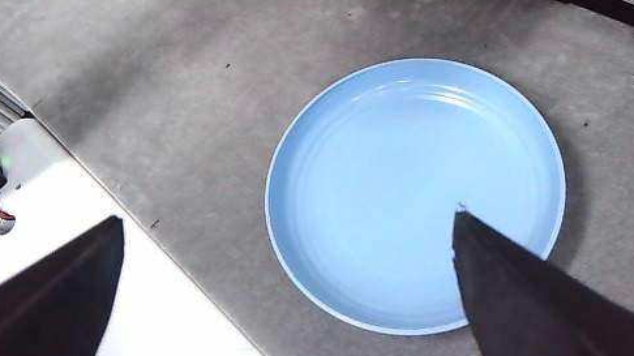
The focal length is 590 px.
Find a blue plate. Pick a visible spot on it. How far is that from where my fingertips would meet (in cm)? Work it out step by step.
Where the fingertips would meet: at (293, 233), depth: about 12.3 cm
Blue plate: at (406, 142), depth: about 43.4 cm
Ahead = object depth - fingertip depth = 43.4 - 12.3 = 31.1 cm
Right of the fingertips: about 8.6 cm
Down from the fingertips: about 0.8 cm
Distance = sqrt(ahead^2 + right^2 + down^2) = sqrt(31.1^2 + 8.6^2 + 0.8^2) = 32.3 cm
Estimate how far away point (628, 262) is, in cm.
34.8
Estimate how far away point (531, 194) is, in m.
0.380
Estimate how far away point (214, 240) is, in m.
0.452
